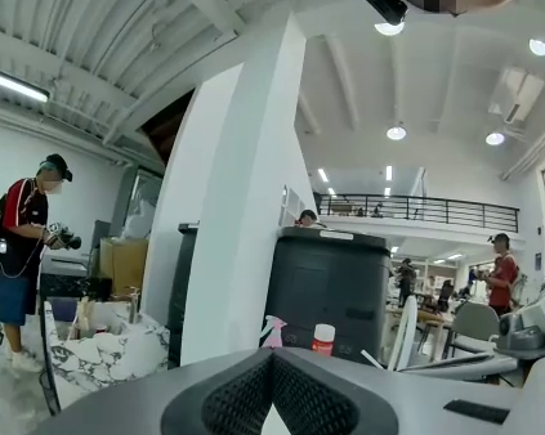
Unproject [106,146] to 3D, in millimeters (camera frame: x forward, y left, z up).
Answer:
(2629, 2704, 1309)

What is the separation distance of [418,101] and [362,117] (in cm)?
157.9

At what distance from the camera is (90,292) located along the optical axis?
0.971 meters

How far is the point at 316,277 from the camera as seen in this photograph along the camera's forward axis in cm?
76.2

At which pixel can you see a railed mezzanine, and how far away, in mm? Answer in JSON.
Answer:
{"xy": [410, 205], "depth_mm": 5438}

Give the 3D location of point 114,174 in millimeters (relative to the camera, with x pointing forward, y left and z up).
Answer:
(3024, 2877, 912)

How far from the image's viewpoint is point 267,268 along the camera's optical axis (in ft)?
2.485

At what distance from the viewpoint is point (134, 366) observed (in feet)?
1.625

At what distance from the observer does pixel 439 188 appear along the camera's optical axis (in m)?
5.045

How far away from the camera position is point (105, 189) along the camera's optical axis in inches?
113.02

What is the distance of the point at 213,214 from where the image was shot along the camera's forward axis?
2.267 ft

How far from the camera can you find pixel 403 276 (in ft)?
9.942

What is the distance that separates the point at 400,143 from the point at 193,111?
5.848m

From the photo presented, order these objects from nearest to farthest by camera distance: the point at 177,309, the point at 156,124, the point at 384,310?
the point at 384,310 → the point at 177,309 → the point at 156,124

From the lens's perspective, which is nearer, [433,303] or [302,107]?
[433,303]

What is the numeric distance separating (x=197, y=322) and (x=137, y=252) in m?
1.041

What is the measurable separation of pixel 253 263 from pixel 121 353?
59.0 centimetres

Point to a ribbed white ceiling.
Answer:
(50,9)

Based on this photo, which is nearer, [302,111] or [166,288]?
[166,288]
